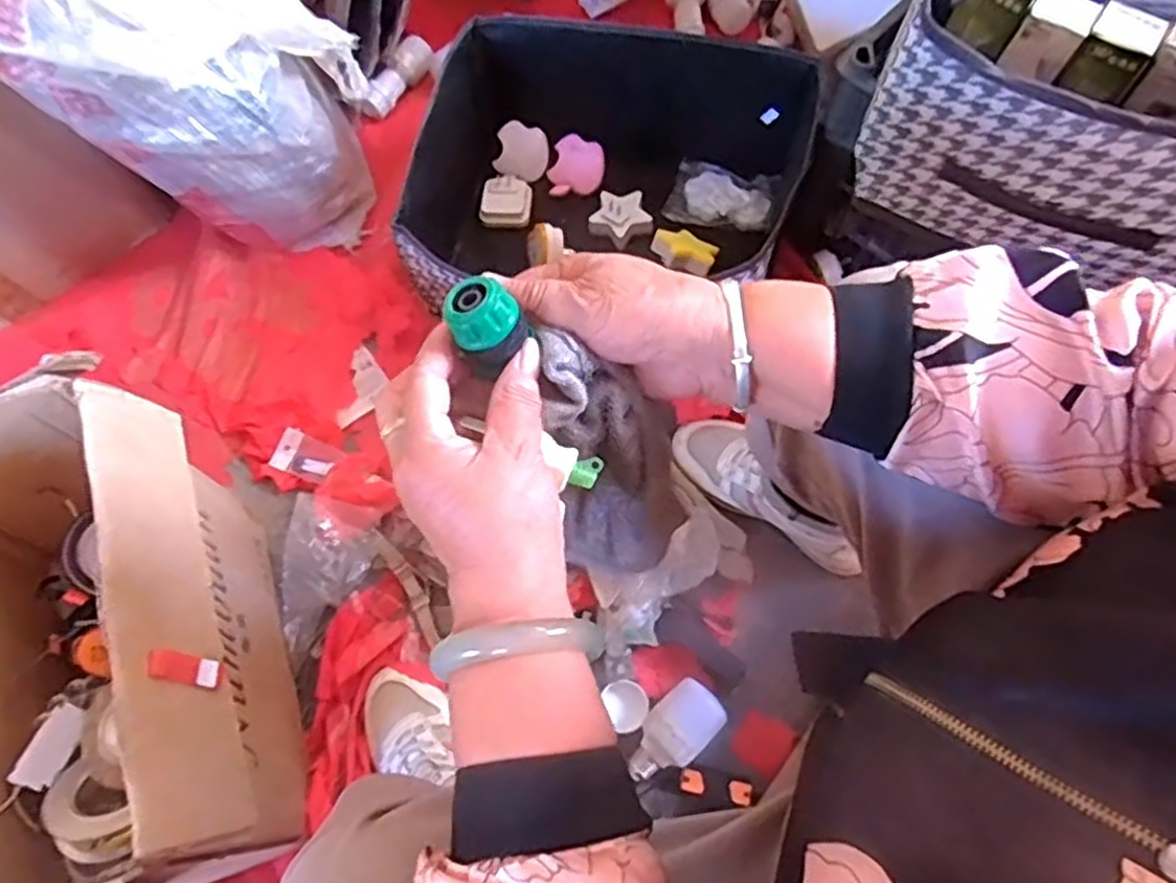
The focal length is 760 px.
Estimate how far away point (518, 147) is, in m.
0.972
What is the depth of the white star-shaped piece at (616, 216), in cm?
94.6
